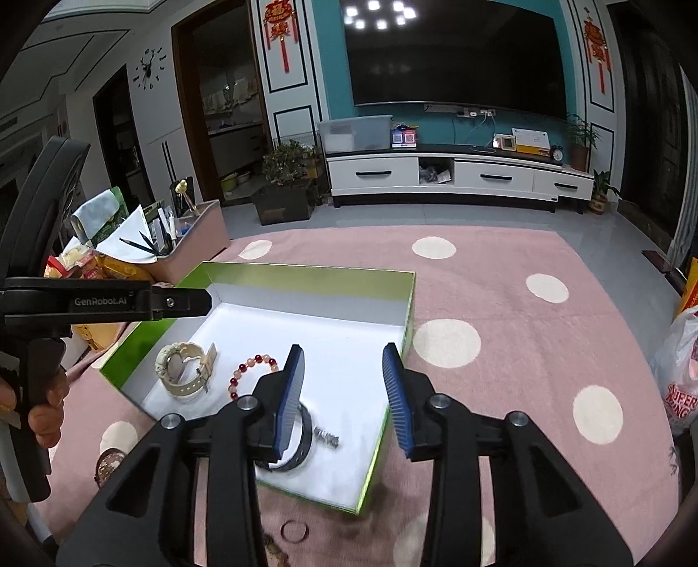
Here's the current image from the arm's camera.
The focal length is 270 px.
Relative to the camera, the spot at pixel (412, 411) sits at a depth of 7.7 centimetres.
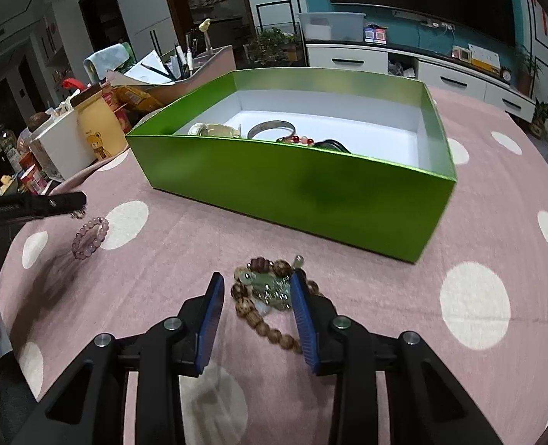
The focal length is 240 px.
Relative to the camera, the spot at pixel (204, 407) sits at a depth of 10.1 centimetres.
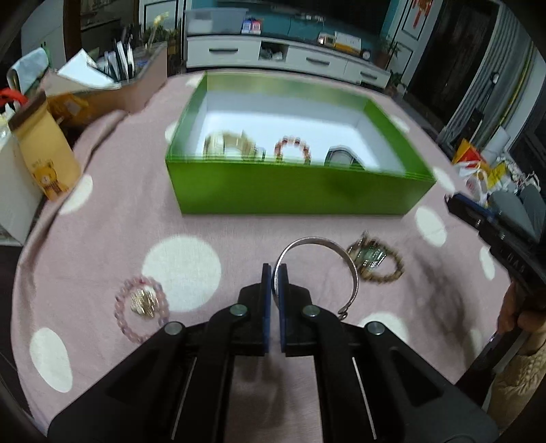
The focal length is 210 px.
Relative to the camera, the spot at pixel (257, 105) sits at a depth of 30.0 centimetres.
